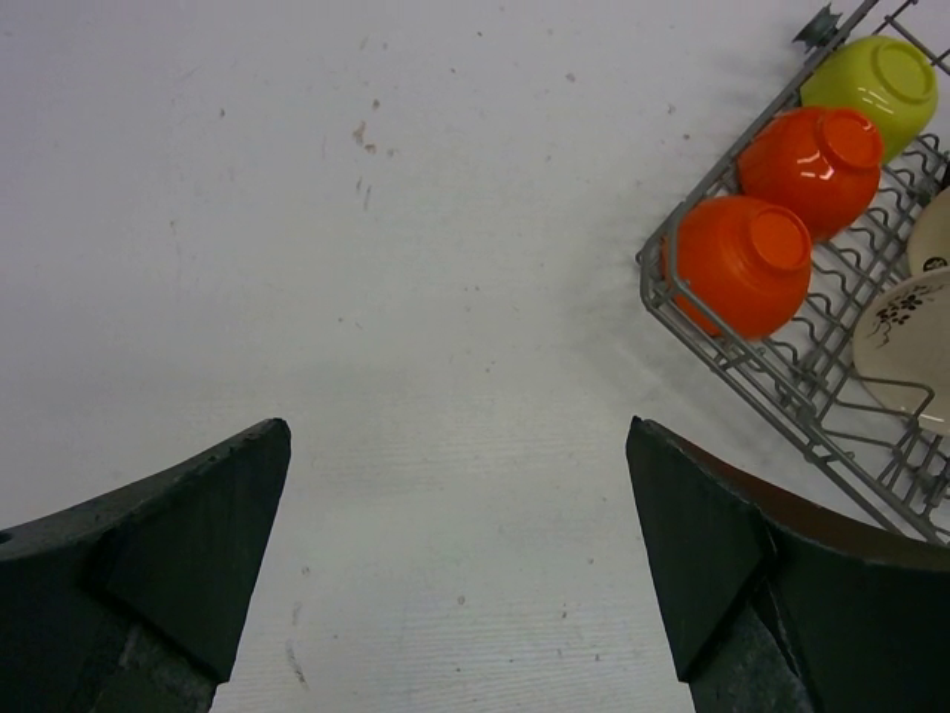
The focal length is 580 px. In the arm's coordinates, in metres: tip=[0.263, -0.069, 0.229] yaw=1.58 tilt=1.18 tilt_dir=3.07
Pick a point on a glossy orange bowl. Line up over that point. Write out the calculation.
Glossy orange bowl: at (744, 248)
Going straight down, the gripper lands at: (393, 516)
Gap right in the picture ≈ 0.219 m
Gap up in the picture ≈ 0.172 m
Picture right, in the arm's axes = (cos(yaw), sin(yaw)) = (cos(1.58), sin(1.58)) = (-0.009, 1.000)
Picture up, in the arm's axes = (-sin(yaw), cos(yaw)) = (-1.000, -0.009)
Move = gap right × picture right + gap up × picture up = 0.219 × (-0.009, 1.000) + 0.172 × (-1.000, -0.009) = (-0.174, 0.217) m
Target = tip + move = (0.263, -0.069) + (-0.174, 0.217) = (0.089, 0.148) m
Length of the move = √((-0.174)² + 0.217²) = 0.278 m
Lined up already (within 0.02 m)? 0.278 ≥ 0.02, so no
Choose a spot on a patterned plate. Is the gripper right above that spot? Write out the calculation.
Patterned plate: at (901, 333)
Going straight down, the gripper lands at: (393, 516)
Gap right in the picture ≈ 0.353 m
Gap up in the picture ≈ 0.130 m
Picture right, in the arm's axes = (cos(yaw), sin(yaw)) = (cos(1.58), sin(1.58)) = (-0.009, 1.000)
Picture up, in the arm's axes = (-sin(yaw), cos(yaw)) = (-1.000, -0.009)
Move = gap right × picture right + gap up × picture up = 0.353 × (-0.009, 1.000) + 0.130 × (-1.000, -0.009) = (-0.133, 0.352) m
Target = tip + move = (0.263, -0.069) + (-0.133, 0.352) = (0.130, 0.283) m
Length of the move = √((-0.133)² + 0.352²) = 0.376 m
Lined up (within 0.02 m)? 0.376 ≥ 0.02, so no
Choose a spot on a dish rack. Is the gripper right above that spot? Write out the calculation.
Dish rack: at (823, 382)
Going straight down, the gripper lands at: (393, 516)
Gap right in the picture ≈ 0.315 m
Gap up in the picture ≈ 0.102 m
Picture right, in the arm's axes = (cos(yaw), sin(yaw)) = (cos(1.58), sin(1.58)) = (-0.009, 1.000)
Picture up, in the arm's axes = (-sin(yaw), cos(yaw)) = (-1.000, -0.009)
Move = gap right × picture right + gap up × picture up = 0.315 × (-0.009, 1.000) + 0.102 × (-1.000, -0.009) = (-0.105, 0.314) m
Target = tip + move = (0.263, -0.069) + (-0.105, 0.314) = (0.158, 0.245) m
Length of the move = √((-0.105)² + 0.314²) = 0.331 m
Lined up (within 0.02 m)? 0.331 ≥ 0.02, so no
